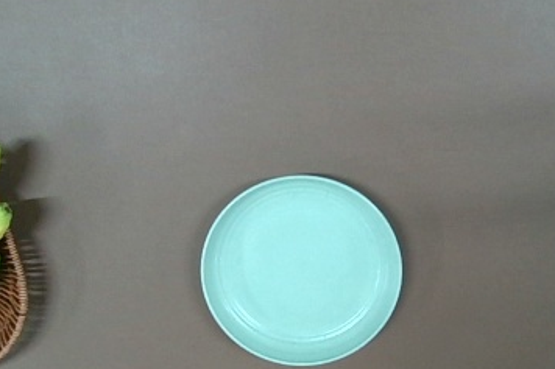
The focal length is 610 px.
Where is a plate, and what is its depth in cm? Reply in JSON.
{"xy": [300, 270], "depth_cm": 61.9}
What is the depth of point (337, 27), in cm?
56.8
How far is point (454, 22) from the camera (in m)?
0.57
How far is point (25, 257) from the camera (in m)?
0.61
